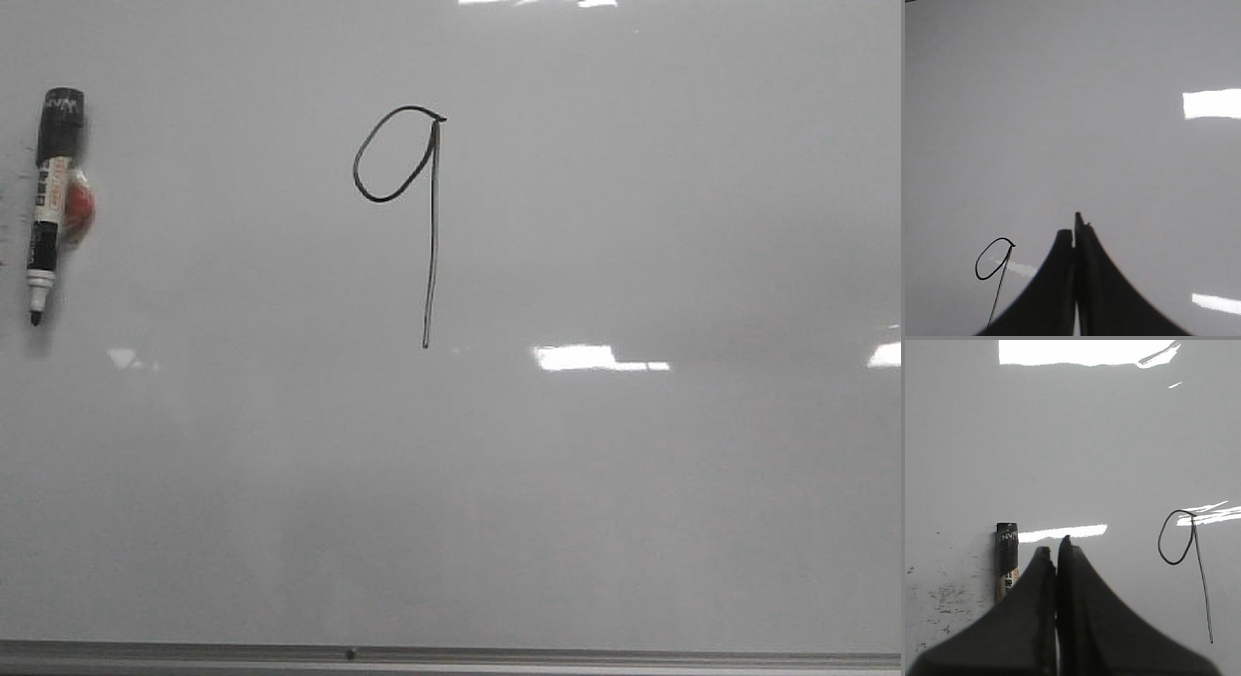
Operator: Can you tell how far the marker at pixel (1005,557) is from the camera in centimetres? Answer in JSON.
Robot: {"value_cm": 32.3}
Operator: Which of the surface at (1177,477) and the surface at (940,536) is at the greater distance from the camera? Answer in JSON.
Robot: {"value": "surface at (1177,477)"}
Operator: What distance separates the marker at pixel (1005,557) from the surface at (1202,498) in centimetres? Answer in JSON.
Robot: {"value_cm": 24.5}
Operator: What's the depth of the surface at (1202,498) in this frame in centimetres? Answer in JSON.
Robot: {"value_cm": 41.8}
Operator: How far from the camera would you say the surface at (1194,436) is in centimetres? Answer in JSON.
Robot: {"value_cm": 42.7}
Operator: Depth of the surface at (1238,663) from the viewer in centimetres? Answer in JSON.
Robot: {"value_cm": 40.3}
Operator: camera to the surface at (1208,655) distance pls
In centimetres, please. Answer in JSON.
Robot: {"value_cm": 39.5}
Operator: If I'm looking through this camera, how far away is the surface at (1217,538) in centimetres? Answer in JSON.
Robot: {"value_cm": 41.7}
